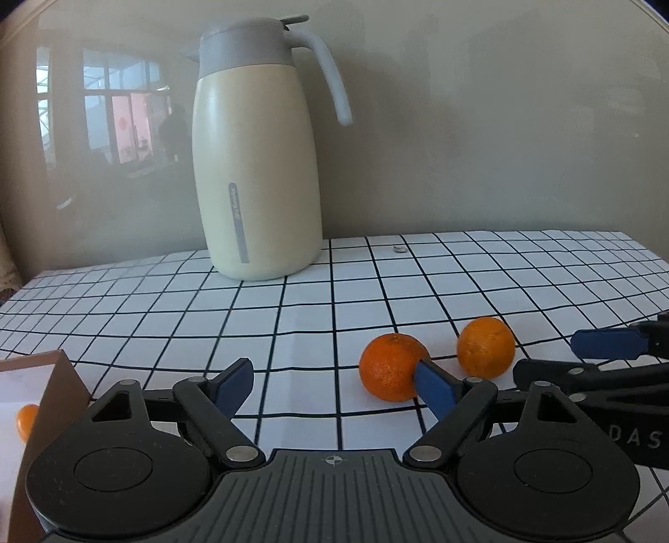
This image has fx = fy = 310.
Is pixel (x=374, y=142) at less than 60cm from the camera?
(A) Yes
(B) No
A
Tell me the distance from the viewpoint to pixel (x=220, y=399).
(A) 5.6cm
(B) 18.9cm
(C) 34.8cm
(D) 10.3cm
D
If you measured straight from pixel (x=271, y=381) to pixel (x=256, y=255) with a ruler, what would you get?
(A) 14.1cm
(B) 7.2cm
(C) 3.7cm
A
Compute the depth difference, pixel (x=426, y=262) minus pixel (x=271, y=381).
(A) 6.6cm
(B) 13.6cm
B
please estimate depth for pixel (x=332, y=436)
(A) 16.0cm
(B) 9.9cm
A
what's the real distance pixel (x=332, y=436) to pixel (x=374, y=142)
(A) 64.3cm
(B) 18.2cm
(C) 34.2cm
(D) 9.7cm
C
Find the distance between pixel (x=367, y=86) and the camera.
(A) 46.9cm
(B) 33.1cm
(C) 23.3cm
B
Estimate the distance between the camera and pixel (x=256, y=255).
(A) 57.4cm
(B) 29.8cm
B
